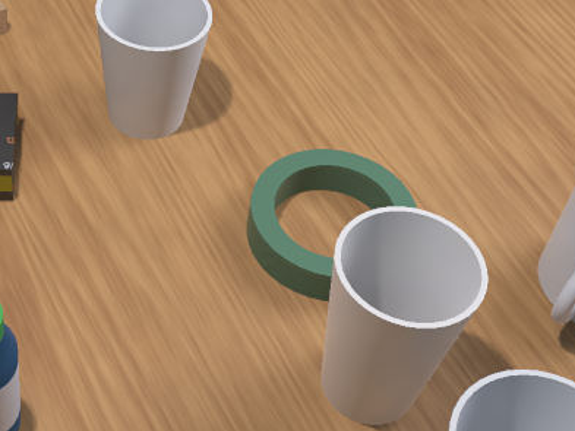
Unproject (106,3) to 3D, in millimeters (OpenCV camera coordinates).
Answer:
(-114, -134, 739)

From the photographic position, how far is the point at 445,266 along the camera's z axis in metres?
0.63

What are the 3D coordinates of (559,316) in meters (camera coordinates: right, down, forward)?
(0.153, 0.057, 0.686)

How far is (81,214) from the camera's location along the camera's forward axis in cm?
73.1

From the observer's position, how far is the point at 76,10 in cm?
85.6

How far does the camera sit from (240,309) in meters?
0.70

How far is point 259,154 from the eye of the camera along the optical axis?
0.79 m

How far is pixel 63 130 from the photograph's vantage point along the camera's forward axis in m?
0.78

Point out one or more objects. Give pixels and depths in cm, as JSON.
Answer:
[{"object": "cup", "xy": [151, 73], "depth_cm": 72.5}]

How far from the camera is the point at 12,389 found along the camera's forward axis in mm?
587

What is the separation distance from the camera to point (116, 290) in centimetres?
69.7
